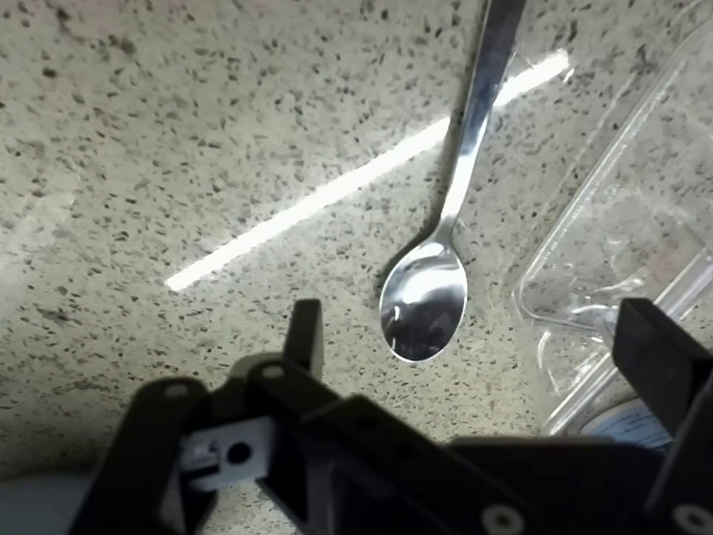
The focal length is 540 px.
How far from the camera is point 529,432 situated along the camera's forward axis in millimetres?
343

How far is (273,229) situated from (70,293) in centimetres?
9.0

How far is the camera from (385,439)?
88mm

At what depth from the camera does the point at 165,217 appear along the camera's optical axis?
0.211m

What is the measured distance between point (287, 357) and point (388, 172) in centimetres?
10.5

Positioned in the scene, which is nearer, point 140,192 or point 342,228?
point 140,192

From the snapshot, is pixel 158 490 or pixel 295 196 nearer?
pixel 158 490

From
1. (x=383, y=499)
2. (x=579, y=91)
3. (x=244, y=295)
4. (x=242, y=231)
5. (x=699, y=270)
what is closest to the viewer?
(x=383, y=499)

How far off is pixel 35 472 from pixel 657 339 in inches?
12.63

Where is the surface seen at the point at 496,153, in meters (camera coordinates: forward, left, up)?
(0.209, -0.054, 0.044)

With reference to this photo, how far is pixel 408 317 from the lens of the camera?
0.850 feet

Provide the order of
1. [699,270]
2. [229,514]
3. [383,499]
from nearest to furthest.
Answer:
[383,499]
[699,270]
[229,514]

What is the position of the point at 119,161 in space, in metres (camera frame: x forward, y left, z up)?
(0.195, 0.083, 0.037)

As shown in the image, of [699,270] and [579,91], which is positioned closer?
[579,91]

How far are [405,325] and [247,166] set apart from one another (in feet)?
0.358

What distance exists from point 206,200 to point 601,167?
6.20 inches

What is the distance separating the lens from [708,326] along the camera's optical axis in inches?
11.55

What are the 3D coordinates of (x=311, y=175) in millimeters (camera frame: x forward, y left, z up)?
(207, 17, 35)

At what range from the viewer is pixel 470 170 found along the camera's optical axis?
0.213 m

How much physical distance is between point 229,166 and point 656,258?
0.654 ft

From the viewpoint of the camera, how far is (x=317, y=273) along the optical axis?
238mm

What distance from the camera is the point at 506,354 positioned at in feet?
0.948

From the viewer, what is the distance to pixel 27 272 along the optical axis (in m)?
0.221
